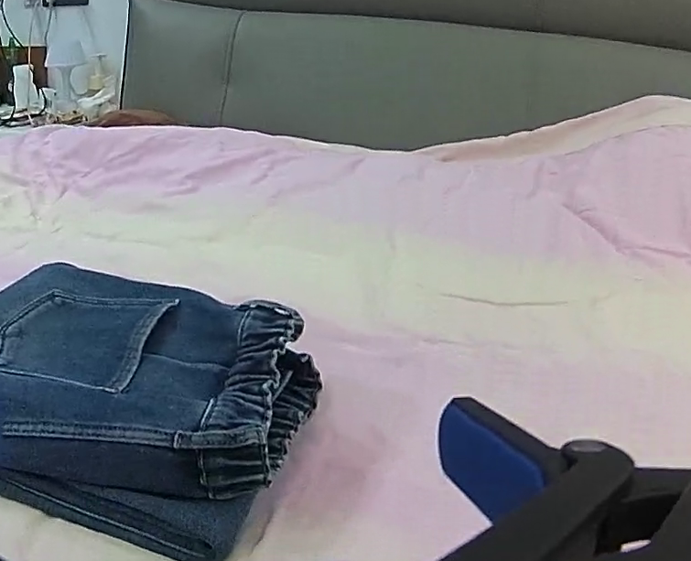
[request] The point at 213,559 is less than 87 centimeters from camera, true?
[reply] Yep.
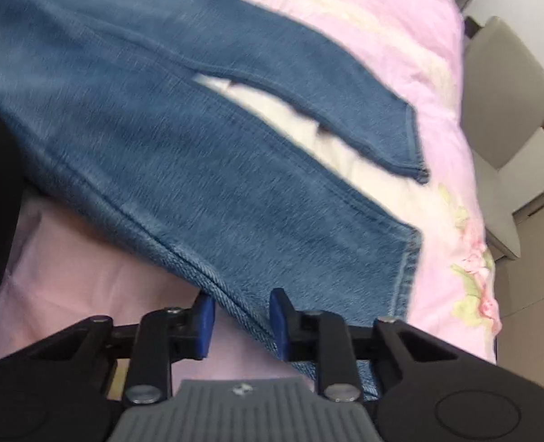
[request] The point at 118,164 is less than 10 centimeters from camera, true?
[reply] Nope.
